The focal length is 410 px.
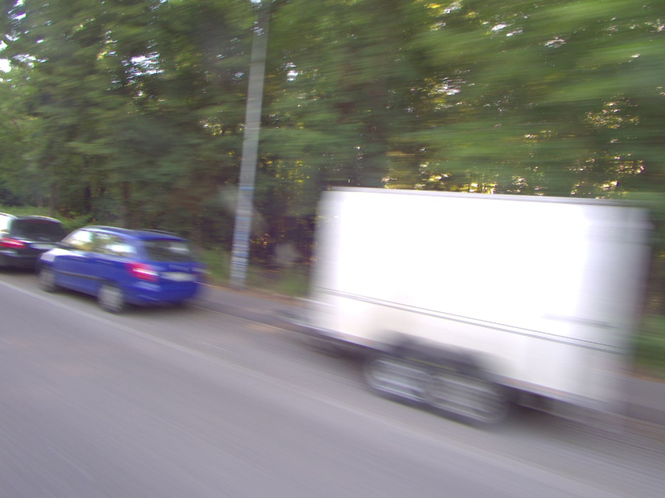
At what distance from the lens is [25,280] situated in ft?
32.8

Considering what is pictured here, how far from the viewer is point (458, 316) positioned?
449 cm

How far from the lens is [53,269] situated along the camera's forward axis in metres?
8.60

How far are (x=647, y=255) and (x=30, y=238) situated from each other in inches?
523

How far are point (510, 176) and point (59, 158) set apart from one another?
648 inches

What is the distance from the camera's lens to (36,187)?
813 inches

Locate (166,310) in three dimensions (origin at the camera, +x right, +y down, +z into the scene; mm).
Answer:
(-3334, 1193, 8189)

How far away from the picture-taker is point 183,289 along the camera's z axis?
7.66 meters

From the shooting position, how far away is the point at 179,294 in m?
7.60

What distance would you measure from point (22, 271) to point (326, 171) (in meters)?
8.91

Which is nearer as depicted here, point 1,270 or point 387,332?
point 387,332

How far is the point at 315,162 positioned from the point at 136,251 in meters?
3.76

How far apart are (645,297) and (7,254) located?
45.2ft

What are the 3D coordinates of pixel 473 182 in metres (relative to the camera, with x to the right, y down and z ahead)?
(2.16, -0.98, 6.32)

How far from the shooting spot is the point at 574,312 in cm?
394

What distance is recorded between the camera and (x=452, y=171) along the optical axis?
21.4 feet

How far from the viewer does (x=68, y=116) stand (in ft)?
39.0

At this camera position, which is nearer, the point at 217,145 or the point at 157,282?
the point at 157,282

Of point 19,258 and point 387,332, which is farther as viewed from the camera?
point 19,258

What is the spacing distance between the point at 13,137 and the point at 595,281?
76.9 feet

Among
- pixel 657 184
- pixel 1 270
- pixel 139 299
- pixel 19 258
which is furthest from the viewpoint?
pixel 1 270

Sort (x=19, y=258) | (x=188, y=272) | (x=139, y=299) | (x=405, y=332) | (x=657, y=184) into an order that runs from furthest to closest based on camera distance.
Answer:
1. (x=19, y=258)
2. (x=188, y=272)
3. (x=139, y=299)
4. (x=657, y=184)
5. (x=405, y=332)

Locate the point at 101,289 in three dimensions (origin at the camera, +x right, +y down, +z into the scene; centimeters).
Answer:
(-432, 74, 765)
